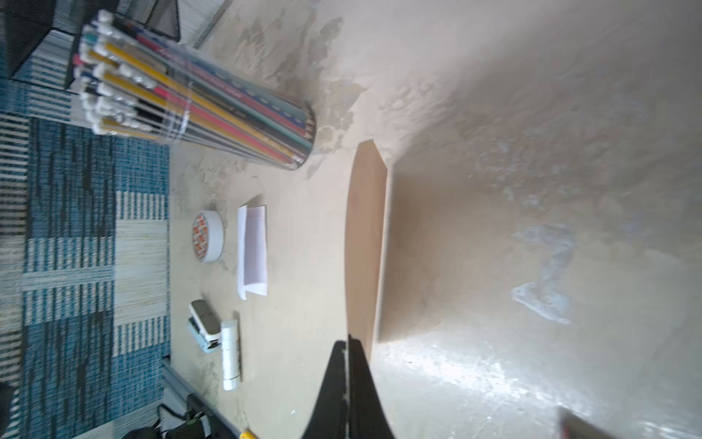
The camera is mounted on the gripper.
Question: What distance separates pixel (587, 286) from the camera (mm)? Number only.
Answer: 148

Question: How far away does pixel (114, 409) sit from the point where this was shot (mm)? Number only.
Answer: 611

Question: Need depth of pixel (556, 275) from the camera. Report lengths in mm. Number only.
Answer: 157

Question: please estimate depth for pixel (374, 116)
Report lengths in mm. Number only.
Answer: 247

